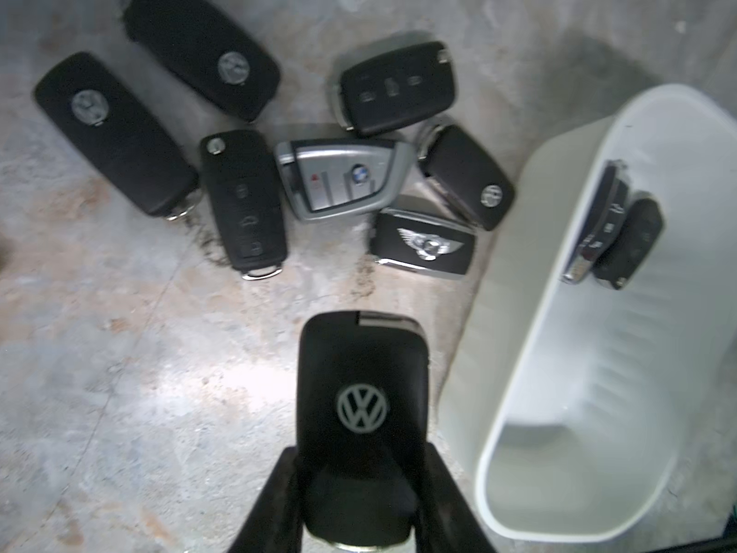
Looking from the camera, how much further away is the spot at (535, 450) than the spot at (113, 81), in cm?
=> 14 cm
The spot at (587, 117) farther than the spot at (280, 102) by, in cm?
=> 6 cm
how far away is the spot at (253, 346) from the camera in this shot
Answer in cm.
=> 18 cm
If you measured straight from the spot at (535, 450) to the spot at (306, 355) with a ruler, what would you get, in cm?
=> 28 cm
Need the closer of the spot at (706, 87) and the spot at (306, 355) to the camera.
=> the spot at (306, 355)
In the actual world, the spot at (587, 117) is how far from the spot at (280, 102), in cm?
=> 21 cm
